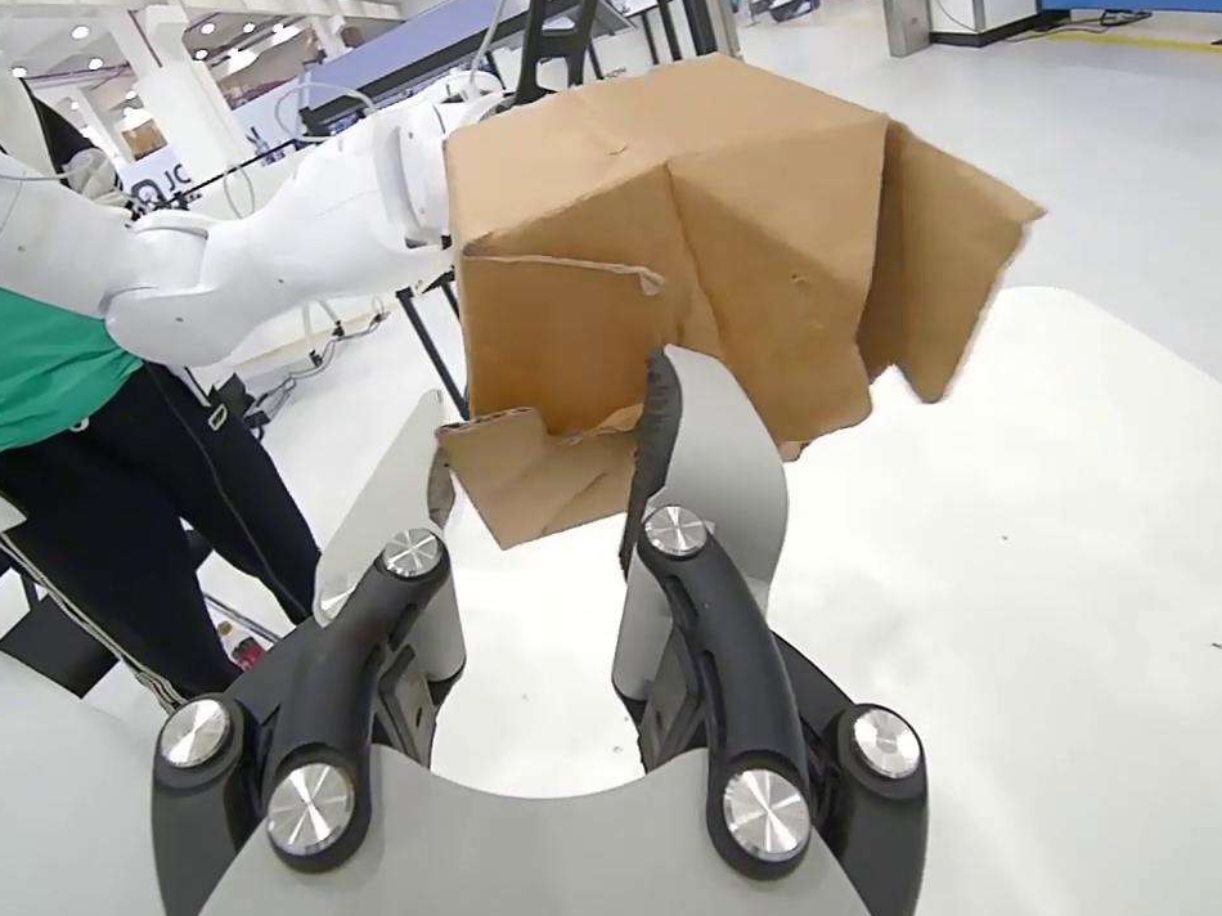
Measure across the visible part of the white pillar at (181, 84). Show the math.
True span ≈ 56.5 cm
Opposite edges: (140, 105), (208, 71)
Span in the image = √((208 - 140)² + (105 - 71)²) = 76 px
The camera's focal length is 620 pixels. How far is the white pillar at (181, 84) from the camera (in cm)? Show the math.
Depth = focal length × true span / span in the image = 620 × 56.5 / 76 = 460.9 cm
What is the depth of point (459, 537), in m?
0.582
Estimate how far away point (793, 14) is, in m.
5.049
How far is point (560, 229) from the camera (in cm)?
12.2
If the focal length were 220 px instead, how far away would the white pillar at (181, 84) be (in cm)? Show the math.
Depth = focal length × true span / span in the image = 220 × 56.5 / 76 = 163.6 cm
